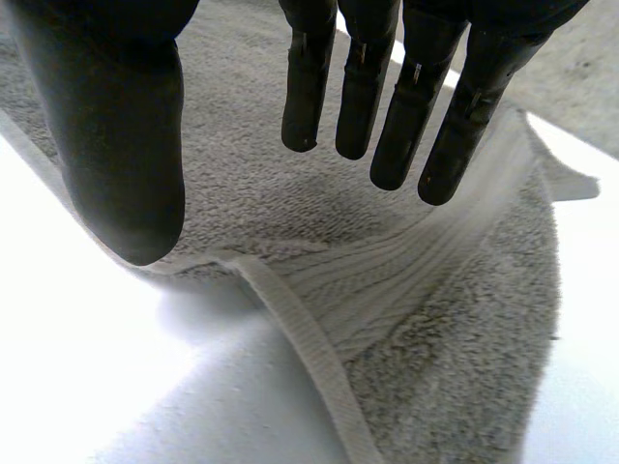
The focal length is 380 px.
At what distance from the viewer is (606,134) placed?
0.486m

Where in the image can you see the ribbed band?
(387, 271)

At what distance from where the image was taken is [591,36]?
46.7cm

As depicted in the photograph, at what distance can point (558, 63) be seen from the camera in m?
0.497

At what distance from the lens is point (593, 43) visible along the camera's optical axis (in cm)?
46.7

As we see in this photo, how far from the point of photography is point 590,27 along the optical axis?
0.465 meters

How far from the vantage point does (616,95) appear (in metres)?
0.468

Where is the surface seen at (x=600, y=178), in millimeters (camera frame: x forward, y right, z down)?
(406, 316, -54)

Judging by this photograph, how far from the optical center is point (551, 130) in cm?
49.9

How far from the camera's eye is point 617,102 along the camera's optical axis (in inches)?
18.51
